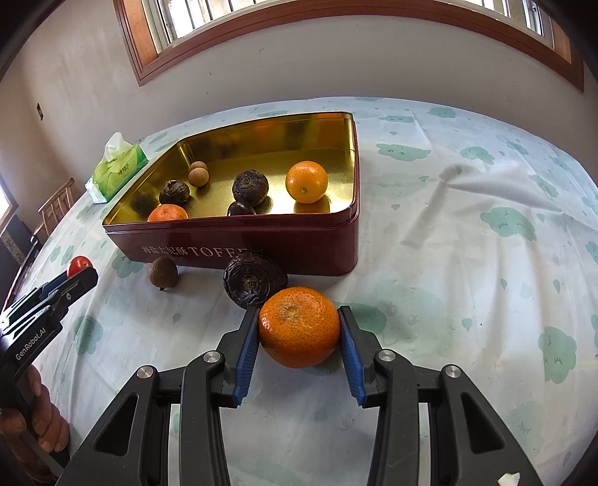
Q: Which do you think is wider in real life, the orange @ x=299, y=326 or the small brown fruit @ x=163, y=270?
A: The orange
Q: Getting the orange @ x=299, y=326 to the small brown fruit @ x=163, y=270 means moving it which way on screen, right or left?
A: Left
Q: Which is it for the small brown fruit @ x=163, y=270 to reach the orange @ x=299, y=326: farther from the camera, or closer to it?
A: Closer
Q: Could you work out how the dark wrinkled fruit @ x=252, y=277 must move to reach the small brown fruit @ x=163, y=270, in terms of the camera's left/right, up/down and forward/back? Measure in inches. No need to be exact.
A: Left 3 inches, then up 0 inches, then forward 1 inch
